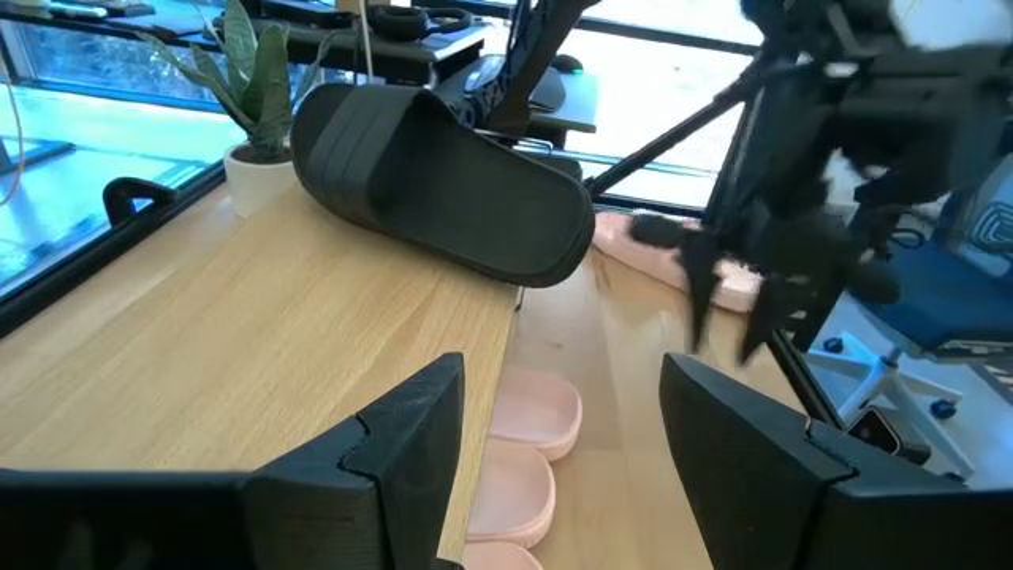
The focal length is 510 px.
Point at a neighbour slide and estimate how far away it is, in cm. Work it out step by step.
Pixel: (515, 493)
Opposite edges: (506, 540), (526, 447)
Size in pixels = √((526 − 506)² + (540 − 447)²) = 95 px
Real size ≈ 6.8 cm
Distance from the camera = focal length × real size / size in pixels = 510 × 6.8 / 95 = 36.5 cm
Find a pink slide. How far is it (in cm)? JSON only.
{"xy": [535, 409], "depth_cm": 43.2}
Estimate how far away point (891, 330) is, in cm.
143.7
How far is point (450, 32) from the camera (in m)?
1.167
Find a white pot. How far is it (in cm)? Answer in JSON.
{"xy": [258, 181], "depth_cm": 62.3}
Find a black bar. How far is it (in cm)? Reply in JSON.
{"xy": [40, 292], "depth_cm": 45.9}
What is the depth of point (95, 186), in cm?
258.6
